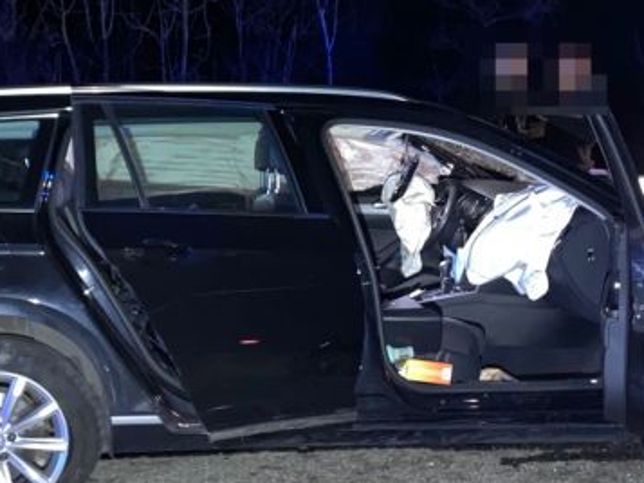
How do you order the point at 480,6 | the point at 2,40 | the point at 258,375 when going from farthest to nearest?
the point at 480,6
the point at 2,40
the point at 258,375

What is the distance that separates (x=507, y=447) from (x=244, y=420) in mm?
1398

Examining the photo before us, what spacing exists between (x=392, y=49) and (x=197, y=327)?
2745 centimetres

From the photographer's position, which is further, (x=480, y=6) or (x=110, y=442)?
(x=480, y=6)

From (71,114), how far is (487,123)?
163 cm

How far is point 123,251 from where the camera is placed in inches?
174

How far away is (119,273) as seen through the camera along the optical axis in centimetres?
441

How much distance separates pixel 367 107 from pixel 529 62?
69 cm

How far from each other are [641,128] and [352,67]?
872 cm

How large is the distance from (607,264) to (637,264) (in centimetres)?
51

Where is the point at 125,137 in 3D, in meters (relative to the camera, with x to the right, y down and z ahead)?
(-0.76, -0.40, 4.60)

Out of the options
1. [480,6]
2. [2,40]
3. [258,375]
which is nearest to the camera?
[258,375]

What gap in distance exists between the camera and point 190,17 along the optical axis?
14.4 meters

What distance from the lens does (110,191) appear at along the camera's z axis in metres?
4.60

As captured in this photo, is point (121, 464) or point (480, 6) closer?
point (121, 464)

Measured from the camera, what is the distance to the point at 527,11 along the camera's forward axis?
28.7 m

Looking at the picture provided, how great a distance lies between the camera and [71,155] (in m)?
4.50

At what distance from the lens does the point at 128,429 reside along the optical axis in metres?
4.53

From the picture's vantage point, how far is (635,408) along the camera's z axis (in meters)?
4.66

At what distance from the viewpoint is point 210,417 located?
448cm

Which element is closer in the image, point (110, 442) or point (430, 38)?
point (110, 442)

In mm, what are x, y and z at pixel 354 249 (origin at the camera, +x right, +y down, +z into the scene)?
(122, 30, 4608)

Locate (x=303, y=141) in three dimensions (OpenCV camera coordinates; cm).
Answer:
(-7, -39, 466)
